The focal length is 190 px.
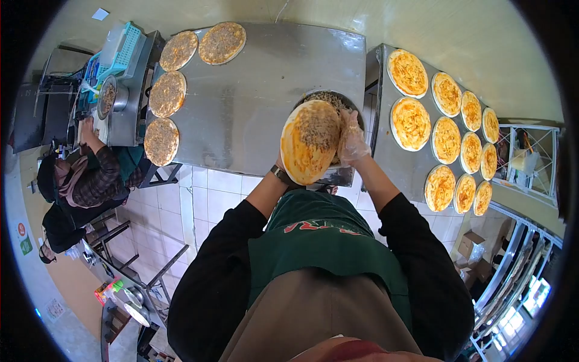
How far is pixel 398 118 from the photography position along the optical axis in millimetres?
533

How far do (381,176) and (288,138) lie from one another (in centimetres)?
22.8

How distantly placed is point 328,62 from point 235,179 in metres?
0.971

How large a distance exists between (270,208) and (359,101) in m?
0.457

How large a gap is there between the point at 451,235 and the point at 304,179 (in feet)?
6.848

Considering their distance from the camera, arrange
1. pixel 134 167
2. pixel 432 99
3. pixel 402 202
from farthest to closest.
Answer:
pixel 134 167 > pixel 432 99 > pixel 402 202

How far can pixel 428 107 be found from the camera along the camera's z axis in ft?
1.788

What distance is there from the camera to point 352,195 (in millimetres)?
1321

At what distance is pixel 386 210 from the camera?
1.244 feet

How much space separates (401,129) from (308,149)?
0.384m

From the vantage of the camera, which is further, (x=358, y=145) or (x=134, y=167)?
(x=134, y=167)

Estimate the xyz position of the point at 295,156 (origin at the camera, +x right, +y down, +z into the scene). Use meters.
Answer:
(0.014, -0.048, 0.394)

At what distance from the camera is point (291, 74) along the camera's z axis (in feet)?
1.860

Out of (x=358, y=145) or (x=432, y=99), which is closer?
(x=358, y=145)

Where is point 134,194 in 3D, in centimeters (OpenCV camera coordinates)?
(-166.6, 17.4, 147.3)

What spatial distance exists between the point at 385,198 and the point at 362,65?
485 mm

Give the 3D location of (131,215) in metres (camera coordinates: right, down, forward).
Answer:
(-1.825, 0.424, 1.536)

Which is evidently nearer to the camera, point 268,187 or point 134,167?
point 268,187

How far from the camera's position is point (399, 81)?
51.0cm

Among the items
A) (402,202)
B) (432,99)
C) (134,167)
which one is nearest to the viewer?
(402,202)

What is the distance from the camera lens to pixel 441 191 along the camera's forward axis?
1.891 ft

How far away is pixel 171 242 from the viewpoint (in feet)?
5.183

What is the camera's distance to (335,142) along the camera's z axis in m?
0.476
